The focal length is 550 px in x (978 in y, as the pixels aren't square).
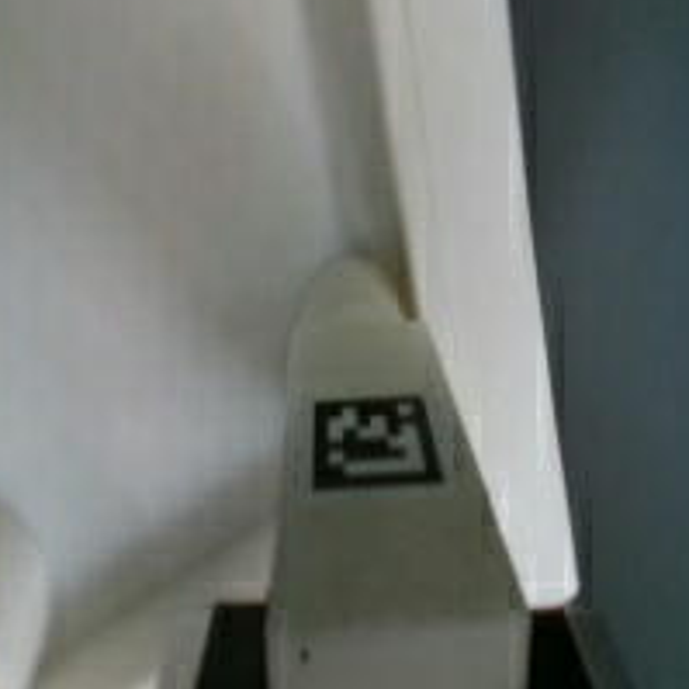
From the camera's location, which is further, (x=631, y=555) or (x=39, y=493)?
(x=631, y=555)

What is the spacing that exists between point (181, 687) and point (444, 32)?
89mm

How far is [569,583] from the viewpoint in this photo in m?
0.148

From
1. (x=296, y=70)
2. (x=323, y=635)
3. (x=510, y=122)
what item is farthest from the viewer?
(x=296, y=70)

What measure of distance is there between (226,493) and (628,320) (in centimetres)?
12.6

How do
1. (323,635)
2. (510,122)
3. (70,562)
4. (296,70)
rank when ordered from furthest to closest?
(70,562)
(296,70)
(510,122)
(323,635)

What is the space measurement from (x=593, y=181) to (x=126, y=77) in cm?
12.9

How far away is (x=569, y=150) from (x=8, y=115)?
0.151 meters

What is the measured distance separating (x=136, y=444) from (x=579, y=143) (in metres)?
0.136

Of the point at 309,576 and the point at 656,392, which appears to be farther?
the point at 656,392

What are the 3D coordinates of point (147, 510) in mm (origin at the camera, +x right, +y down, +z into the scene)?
(-59, 28, 165)

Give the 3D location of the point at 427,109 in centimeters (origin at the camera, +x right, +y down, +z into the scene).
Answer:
(1.8, -2.9, 12.1)

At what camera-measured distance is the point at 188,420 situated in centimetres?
16.0

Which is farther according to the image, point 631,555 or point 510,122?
point 631,555

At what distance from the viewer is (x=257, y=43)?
0.470 ft

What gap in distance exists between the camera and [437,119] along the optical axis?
0.400 feet

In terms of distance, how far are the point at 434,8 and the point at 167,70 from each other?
70 millimetres

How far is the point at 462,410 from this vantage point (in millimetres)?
136

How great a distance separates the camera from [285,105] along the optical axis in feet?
0.480

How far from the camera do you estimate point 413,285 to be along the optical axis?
0.430 ft

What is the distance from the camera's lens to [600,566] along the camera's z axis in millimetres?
183

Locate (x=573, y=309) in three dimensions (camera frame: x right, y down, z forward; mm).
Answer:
(69, -6, 165)

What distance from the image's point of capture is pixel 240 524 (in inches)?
6.64
